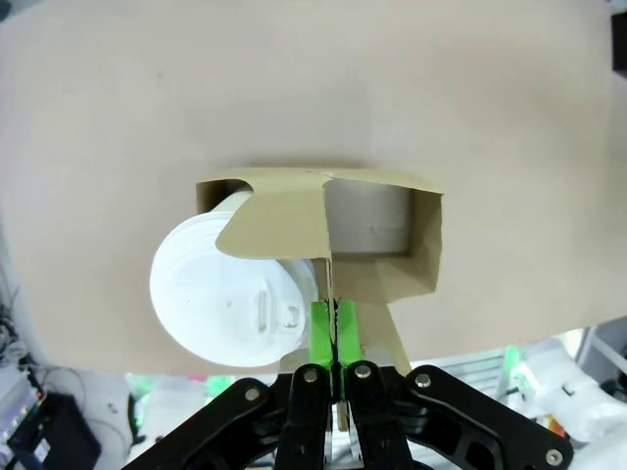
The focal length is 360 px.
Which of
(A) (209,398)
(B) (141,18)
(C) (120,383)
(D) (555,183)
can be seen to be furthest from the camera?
(C) (120,383)

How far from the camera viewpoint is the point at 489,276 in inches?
18.71

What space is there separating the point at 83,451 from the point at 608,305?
8.003ft

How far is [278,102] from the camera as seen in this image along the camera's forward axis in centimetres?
40.0

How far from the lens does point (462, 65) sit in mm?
390

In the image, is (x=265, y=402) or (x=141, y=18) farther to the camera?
(x=141, y=18)

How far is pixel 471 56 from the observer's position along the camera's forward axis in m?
0.386

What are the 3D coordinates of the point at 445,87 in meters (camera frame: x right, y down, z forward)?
(0.166, -0.192, 0.399)

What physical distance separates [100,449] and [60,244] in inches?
81.76

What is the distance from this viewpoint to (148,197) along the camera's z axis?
42.5 cm

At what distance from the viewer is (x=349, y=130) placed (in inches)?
16.24

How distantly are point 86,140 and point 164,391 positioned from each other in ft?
1.642

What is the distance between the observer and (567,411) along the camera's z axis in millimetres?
496

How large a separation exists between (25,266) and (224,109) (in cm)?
41.8

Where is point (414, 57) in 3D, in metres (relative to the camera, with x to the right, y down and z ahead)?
(0.126, -0.226, 0.387)

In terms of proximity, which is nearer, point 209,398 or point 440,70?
point 440,70

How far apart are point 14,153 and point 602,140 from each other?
36.32 inches

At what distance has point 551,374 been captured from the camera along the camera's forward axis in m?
0.588

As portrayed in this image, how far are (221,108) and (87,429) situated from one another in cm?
219.9

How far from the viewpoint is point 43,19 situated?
33.7cm

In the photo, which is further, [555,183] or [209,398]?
[209,398]

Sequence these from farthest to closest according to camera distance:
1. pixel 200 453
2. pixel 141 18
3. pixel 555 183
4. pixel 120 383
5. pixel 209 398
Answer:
pixel 120 383 → pixel 209 398 → pixel 555 183 → pixel 141 18 → pixel 200 453

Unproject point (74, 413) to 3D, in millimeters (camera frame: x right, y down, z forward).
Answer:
(-1391, 1013, 1564)
